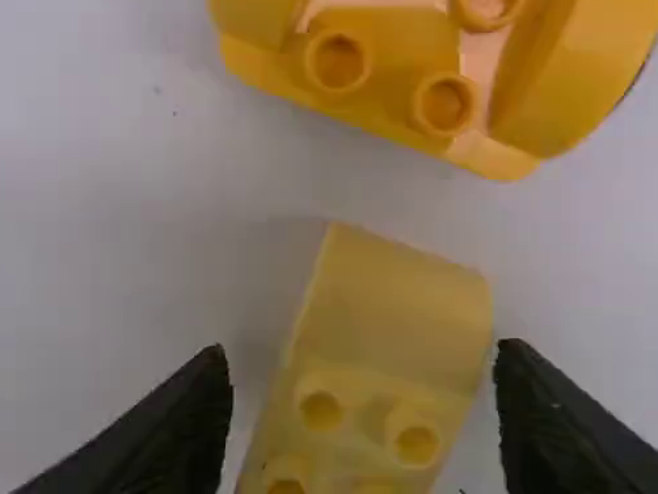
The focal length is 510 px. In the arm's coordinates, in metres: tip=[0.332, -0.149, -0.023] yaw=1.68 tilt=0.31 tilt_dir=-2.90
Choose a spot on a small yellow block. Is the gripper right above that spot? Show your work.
Small yellow block: pixel (392, 316)
Spot straight below the gripper: (365, 370)
Offset right in the picture ≈ 0.006 m
Offset up in the picture ≈ 0.013 m
Picture right, in the arm's axes = (cos(yaw), sin(yaw)) = (cos(1.68), sin(1.68)) = (-0.109, 0.994)
Picture up, in the arm's axes = (-sin(yaw), cos(yaw)) = (-0.994, -0.109)
Move = offset right * picture right + offset up * picture up = 0.006 * (-0.109, 0.994) + 0.013 * (-0.994, -0.109) = (-0.014, 0.005) m
Target = tip + move = (0.332, -0.149) + (-0.014, 0.005) = (0.318, -0.144) m
Length of the move = sqrt((-0.014)^2 + 0.005^2) = 0.015 m
Lined up (within 0.02 m)? 0.015 < 0.02, so yes
